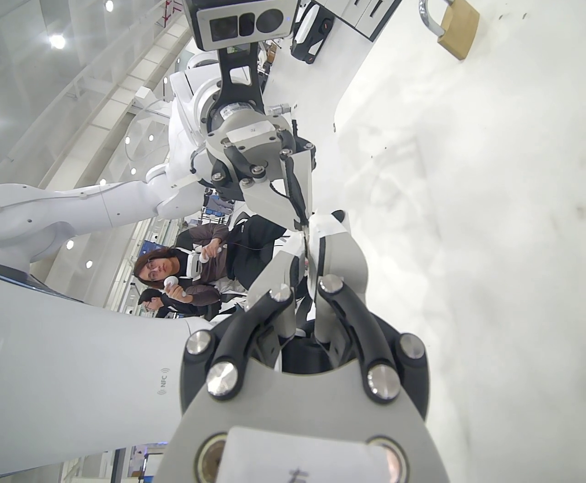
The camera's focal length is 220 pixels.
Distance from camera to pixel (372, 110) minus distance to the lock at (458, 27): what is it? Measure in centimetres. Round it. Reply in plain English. By about 13 cm.
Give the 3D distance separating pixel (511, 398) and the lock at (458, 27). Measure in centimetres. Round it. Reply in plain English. It comes to 28 cm.
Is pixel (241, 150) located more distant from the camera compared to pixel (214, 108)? No.
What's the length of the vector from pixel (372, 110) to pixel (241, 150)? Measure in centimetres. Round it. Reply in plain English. Close to 24 cm.
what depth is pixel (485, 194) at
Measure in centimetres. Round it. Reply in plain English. Roughly 15 cm.
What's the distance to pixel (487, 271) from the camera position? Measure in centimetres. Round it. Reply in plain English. 14 cm, roughly.
